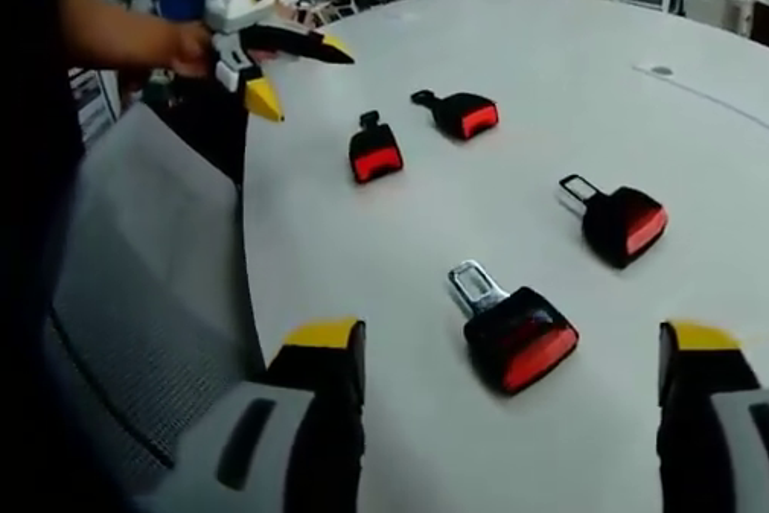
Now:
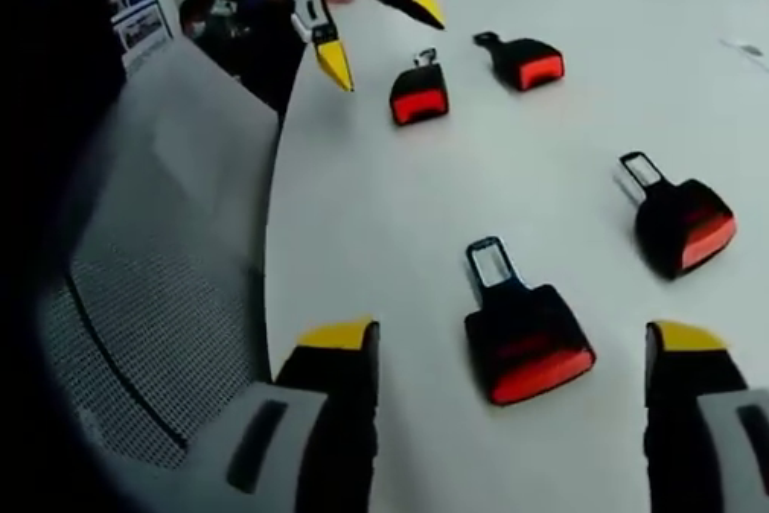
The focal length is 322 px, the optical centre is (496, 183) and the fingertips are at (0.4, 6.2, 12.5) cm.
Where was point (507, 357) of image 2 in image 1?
[509, 346]
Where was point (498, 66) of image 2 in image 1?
[440, 120]
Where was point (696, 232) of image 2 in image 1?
[634, 225]
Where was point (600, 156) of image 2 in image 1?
[542, 182]
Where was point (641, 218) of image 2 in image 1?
[586, 225]
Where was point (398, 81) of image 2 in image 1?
[352, 144]
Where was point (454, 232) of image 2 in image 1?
[429, 263]
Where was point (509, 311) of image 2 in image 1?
[498, 313]
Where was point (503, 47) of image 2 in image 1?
[441, 103]
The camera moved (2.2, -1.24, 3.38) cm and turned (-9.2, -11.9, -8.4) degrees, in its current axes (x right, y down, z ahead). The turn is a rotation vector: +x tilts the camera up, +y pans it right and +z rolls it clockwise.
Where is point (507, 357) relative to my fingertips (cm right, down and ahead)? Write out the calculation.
In image 1: (509, 346)
Lens distortion: large, but it mostly cancels out here
With the camera's turn undone = (509, 346) rotated by (9.2, 11.9, 8.4) degrees = (555, 293)
Shift in y = 293 - 357 = -64 px
Pixels from centre = 293 - 183 = 110 px
Depth = (focal length × move down - pixels from centre × move ahead) / shift = (322 × (-1.24) - 110 × 3.38) / (-64) = (-399.28 - 371.8) / (-64) = -771.08 / (-64) = 12.0 cm
Right of the camera ≈ 0.4 cm
Down from the camera ≈ 7.3 cm
Offset = (right, down, depth) - fingertips = (0.4, 7.3, 12.0) - (0.4, 6.2, 12.5) = (0.0, 1.1, -0.5) cm
Would the fingertips close on that exact spot? maybe
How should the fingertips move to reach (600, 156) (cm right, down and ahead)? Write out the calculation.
In image 1: (542, 182)
Lens distortion: too large to triangulate
Depth ≈ 22.2 cm
Right of the camera ≈ 7.5 cm
Down from the camera ≈ -2.0 cm
Offset = (right, down, depth) - fingertips = (7.5, -2.0, 22.2) - (0.4, 6.2, 12.5) = (7.1, -8.2, 9.7) cm
Would the fingertips close on that exact spot? no
